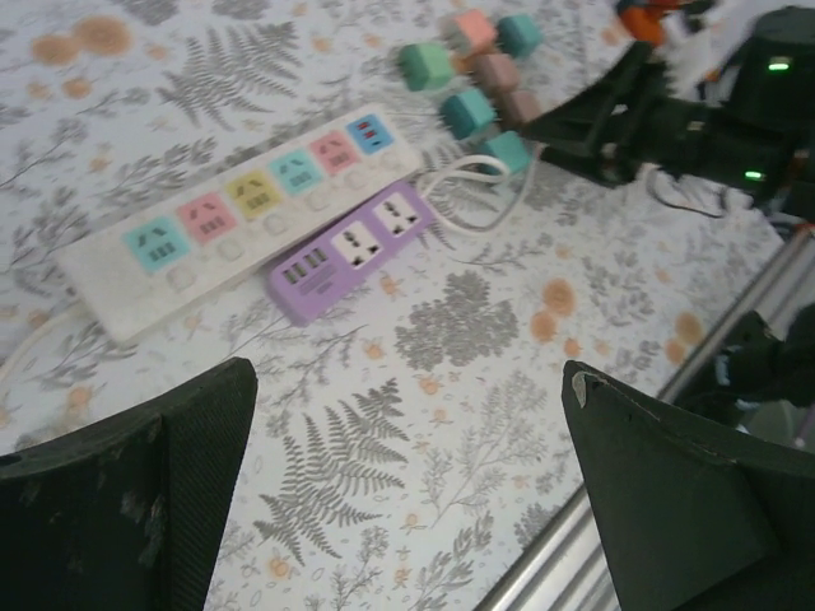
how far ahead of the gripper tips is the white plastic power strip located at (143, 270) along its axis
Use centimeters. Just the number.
16.5

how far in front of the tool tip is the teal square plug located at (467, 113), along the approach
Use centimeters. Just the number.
39.9

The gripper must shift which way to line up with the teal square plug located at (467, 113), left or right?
right

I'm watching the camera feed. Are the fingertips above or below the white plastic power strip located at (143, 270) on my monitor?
below

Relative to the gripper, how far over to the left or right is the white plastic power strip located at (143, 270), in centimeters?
19.0 to the left

